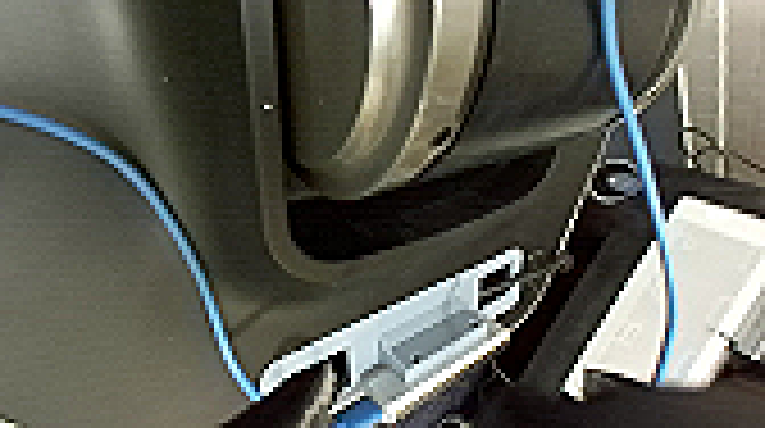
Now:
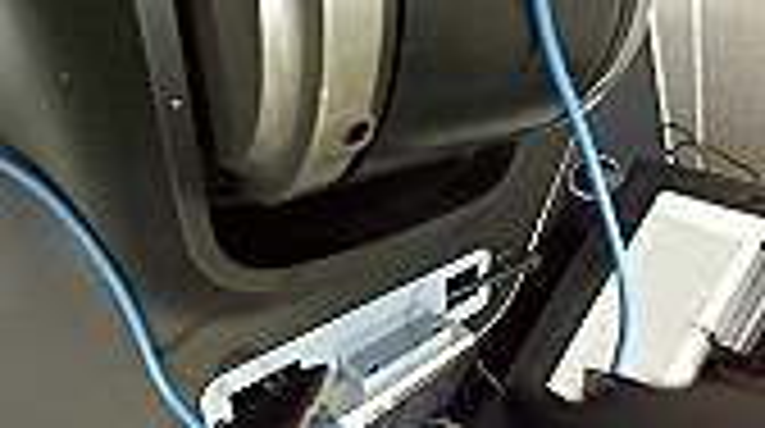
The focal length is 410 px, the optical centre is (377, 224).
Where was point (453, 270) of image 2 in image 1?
[484, 270]
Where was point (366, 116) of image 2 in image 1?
[452, 122]
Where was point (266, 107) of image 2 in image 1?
[365, 112]
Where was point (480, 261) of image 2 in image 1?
[512, 261]
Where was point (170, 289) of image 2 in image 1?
[241, 277]
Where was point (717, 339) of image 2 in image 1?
[737, 348]
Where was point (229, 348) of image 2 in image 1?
[286, 334]
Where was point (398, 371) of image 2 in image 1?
[439, 362]
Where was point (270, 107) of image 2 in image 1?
[369, 112]
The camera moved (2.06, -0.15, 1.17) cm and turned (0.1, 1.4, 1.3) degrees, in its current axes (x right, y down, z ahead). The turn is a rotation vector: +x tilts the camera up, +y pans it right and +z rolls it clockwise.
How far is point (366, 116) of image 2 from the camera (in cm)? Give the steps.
Same point in image 1: (452, 122)
Lens distortion: small
Without the rotation = (452, 122) rotated by (-0.1, -1.4, -1.3) degrees = (439, 122)
Shift in x = 439 - 366 = 73 px
Pixels from centre = 439 - 377 = 62 px
Depth = (focal length * move right - pixels from centre * move ahead) / shift = (410 * 2.06 - 62 * 1.17) / 73 = (844.6 - 72.54) / 73 = 772.06 / 73 = 10.6 cm
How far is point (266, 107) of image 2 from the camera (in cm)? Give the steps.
Same point in image 1: (365, 112)
Lens distortion: small
Without the rotation = (365, 112) rotated by (-0.1, -1.4, -1.3) degrees = (352, 113)
Shift in x = 352 - 266 = 86 px
Pixels from centre = 352 - 377 = -25 px
Depth = (focal length * move right - pixels from centre * move ahead) / shift = (410 * 2.06 - (-25) * 1.17) / 86 = (844.6 - (-29.25)) / 86 = 873.85 / 86 = 10.2 cm
